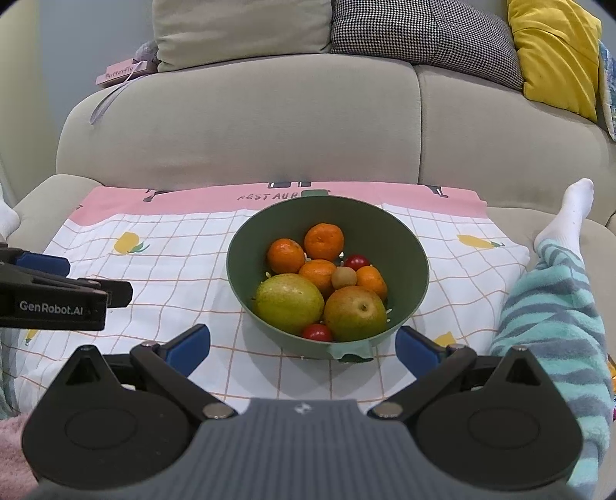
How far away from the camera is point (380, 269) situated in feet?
1.11

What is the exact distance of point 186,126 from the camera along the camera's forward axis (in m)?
0.53

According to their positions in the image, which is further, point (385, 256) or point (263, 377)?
point (385, 256)

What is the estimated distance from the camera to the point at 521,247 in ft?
1.17

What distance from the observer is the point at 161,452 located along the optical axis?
4.0cm

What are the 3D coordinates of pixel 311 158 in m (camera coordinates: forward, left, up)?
(0.547, -0.015, 0.200)

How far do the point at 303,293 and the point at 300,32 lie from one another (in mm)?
571

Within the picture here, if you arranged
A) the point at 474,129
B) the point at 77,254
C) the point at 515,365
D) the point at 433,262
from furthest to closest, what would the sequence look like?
the point at 474,129 → the point at 77,254 → the point at 433,262 → the point at 515,365

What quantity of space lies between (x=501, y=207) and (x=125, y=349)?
0.75 m

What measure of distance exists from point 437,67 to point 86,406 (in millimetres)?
741

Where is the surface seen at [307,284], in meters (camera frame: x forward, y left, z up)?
(0.276, -0.003, -0.024)

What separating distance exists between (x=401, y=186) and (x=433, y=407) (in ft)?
1.74

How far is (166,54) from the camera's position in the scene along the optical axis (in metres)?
0.50

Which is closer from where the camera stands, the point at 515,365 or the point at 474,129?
the point at 515,365

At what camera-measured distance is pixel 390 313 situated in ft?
0.94

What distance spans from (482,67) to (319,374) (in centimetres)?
70.3

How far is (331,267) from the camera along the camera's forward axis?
0.32 meters

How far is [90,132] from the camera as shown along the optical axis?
540mm

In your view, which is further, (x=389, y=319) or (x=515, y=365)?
(x=389, y=319)

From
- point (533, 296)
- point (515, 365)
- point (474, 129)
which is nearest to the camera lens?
point (515, 365)

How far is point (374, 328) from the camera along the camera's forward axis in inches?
9.47

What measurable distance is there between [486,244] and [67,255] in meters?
0.75

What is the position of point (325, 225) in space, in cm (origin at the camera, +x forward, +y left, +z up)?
(33.9, -2.6, 3.9)
